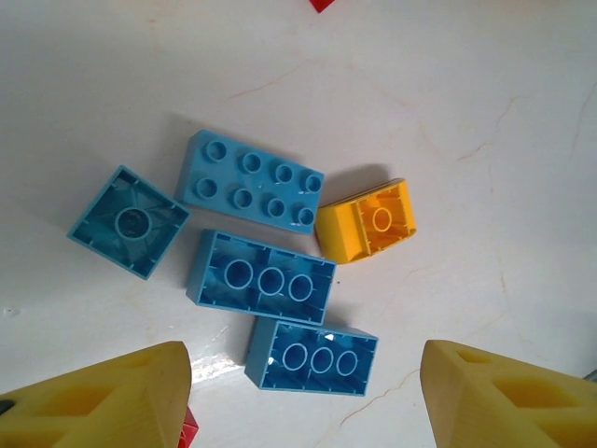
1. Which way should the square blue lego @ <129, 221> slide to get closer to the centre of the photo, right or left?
right
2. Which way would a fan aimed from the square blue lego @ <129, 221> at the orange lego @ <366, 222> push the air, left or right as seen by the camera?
right
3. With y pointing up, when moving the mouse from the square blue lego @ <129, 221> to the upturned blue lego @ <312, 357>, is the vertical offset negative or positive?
negative
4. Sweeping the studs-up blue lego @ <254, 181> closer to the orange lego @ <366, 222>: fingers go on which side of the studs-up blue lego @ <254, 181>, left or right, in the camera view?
left
